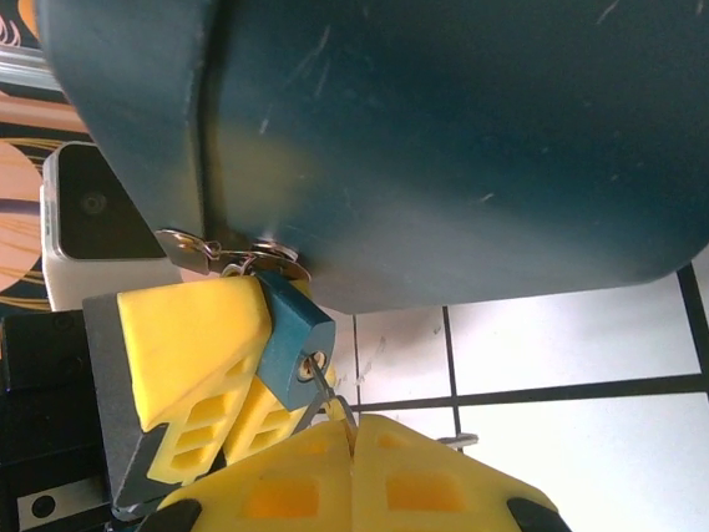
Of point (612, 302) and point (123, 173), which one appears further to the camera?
point (612, 302)

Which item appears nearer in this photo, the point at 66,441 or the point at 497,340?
the point at 66,441

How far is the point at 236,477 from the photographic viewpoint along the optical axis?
0.069 m

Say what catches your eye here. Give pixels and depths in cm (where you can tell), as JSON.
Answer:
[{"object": "dark Starry Night box", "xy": [466, 123]}, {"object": "small bluish padlock", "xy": [293, 324], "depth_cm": 10.7}, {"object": "thin grey key", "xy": [332, 394]}]

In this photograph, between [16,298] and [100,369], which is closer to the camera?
[100,369]

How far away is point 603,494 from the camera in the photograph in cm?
12.8

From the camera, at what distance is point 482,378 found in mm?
178

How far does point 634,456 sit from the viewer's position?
12.0 cm

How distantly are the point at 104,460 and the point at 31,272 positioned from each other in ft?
2.097

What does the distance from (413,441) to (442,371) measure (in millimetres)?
127

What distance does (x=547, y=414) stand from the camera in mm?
147

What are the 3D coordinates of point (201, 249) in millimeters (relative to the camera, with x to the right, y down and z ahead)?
(-35, -4, 112)

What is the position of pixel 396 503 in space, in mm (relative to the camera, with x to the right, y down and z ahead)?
(6, 35, 73)

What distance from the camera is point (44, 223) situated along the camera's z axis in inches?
6.72

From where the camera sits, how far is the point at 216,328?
0.110 metres

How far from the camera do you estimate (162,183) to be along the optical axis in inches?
3.06

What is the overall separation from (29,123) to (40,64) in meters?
0.095

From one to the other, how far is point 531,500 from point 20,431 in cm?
14.4
